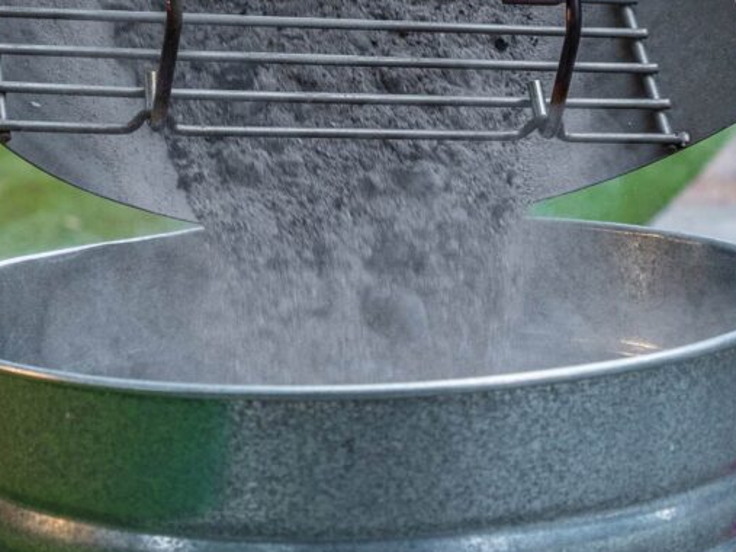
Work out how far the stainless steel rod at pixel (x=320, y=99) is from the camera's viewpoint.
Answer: 103.5 centimeters
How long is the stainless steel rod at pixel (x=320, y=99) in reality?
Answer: 32.0 centimeters
